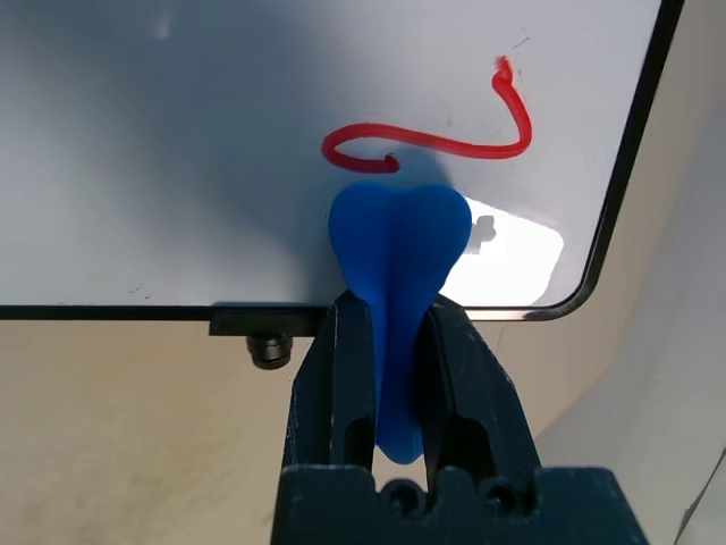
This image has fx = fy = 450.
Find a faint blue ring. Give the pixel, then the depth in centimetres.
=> There isn't a faint blue ring in this view.
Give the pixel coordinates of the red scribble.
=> (431, 142)
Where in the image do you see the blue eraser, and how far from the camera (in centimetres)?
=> (399, 244), 10.9 centimeters
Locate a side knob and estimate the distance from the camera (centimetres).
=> (269, 350), 15.0 centimeters
